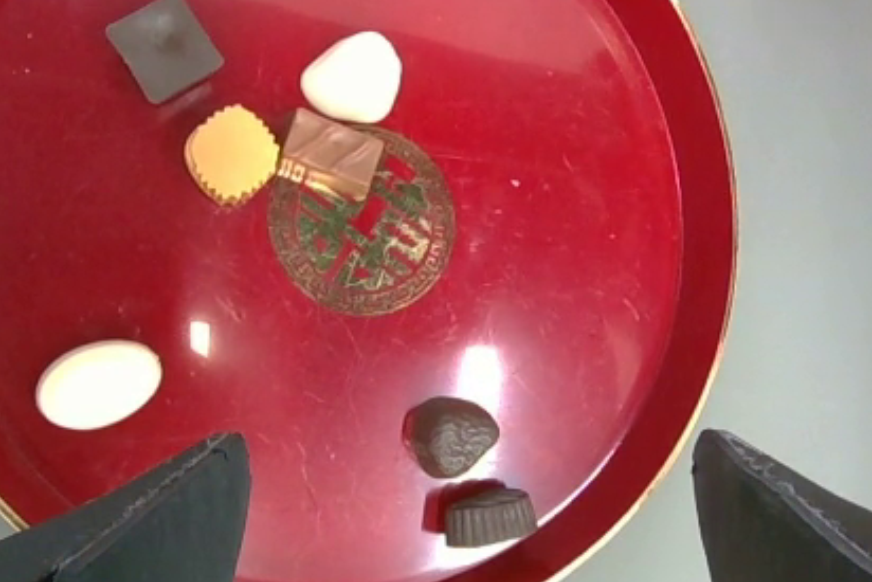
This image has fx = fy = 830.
Tell me whether the jaws would still fall short of the round red plate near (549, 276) once pushed 9 cm along their axis. Return JSON.
Answer: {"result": true}
Is the chocolate near (329, 155) beyond where the jaws end up after a 7 cm advance along their pointing direction? Return JSON.
Answer: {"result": true}
If you want to line up with the chocolate near (329, 155), is it a left or a right move? Return JSON.
Answer: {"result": "left"}
The round red plate: left or right of the hand? Return JSON.
Answer: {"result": "right"}
